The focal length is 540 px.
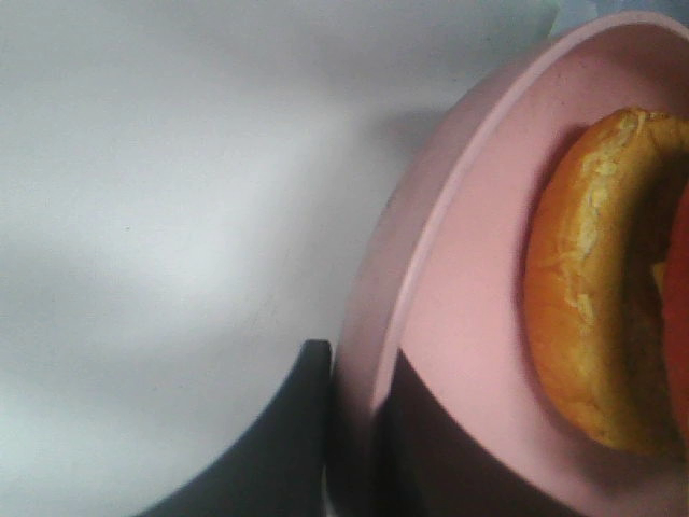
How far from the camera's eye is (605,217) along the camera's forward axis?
5.62 inches

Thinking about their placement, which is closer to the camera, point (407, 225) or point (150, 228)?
point (407, 225)

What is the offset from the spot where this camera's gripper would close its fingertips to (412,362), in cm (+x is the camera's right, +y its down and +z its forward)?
(1.7, 0.0, 1.3)

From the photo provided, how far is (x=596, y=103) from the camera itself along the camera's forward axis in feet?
0.52

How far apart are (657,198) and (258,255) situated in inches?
4.88

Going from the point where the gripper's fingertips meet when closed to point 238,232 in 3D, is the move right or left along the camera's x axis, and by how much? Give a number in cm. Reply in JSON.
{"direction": "left", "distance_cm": 3.7}

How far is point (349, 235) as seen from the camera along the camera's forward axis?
208 millimetres

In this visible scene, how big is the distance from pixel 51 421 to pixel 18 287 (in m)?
0.04

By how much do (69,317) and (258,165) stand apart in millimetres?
75

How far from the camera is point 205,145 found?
0.17m

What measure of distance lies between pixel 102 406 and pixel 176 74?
0.349 feet

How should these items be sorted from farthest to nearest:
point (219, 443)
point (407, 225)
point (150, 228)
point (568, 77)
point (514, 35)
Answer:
point (514, 35)
point (219, 443)
point (150, 228)
point (568, 77)
point (407, 225)

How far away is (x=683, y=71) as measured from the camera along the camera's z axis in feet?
0.51

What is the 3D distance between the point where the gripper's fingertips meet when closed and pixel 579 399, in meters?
0.07

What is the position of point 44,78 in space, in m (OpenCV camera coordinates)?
(-0.083, -0.044, 0.150)

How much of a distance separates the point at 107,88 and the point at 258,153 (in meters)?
0.05

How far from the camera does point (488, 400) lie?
15.2cm

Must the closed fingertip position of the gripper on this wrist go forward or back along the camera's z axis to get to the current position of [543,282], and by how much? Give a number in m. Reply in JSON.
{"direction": "forward", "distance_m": 0.028}

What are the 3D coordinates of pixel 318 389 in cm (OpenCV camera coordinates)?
(-0.5, 2.6, 9.3)

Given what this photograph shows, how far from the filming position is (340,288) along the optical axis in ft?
0.69

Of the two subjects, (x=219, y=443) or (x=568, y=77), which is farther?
(x=219, y=443)

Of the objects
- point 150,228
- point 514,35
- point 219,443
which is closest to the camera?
point 150,228

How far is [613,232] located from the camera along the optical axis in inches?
5.61

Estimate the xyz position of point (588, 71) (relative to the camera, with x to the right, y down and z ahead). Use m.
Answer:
(0.068, -0.046, 0.152)

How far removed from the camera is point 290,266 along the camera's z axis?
19.7cm

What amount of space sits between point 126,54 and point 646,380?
0.17 metres

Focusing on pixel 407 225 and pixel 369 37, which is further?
pixel 369 37
